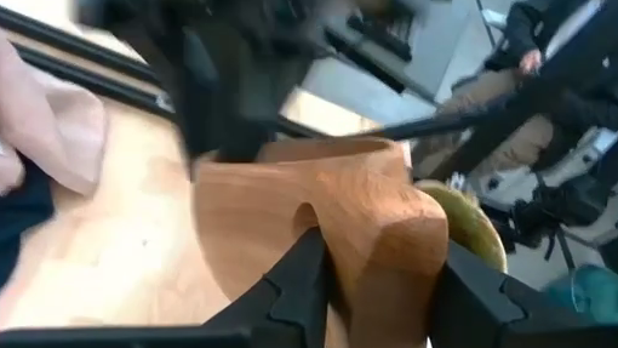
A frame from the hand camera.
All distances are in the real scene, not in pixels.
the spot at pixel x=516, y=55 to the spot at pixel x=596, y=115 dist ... 39.3 cm
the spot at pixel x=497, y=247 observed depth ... 30.1 cm
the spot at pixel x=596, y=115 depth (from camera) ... 140.9 cm
